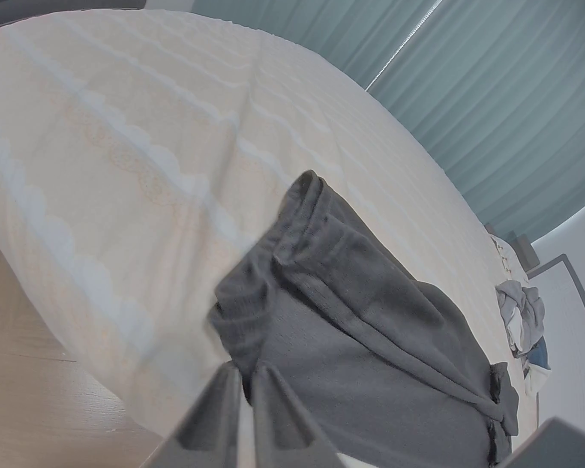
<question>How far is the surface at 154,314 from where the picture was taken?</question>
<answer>0.080 metres</answer>
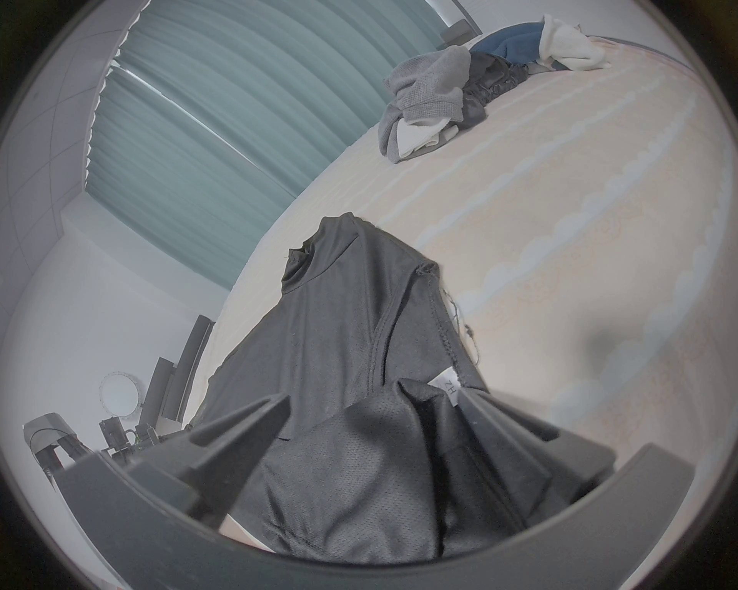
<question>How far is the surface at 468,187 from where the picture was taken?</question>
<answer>0.162 metres</answer>
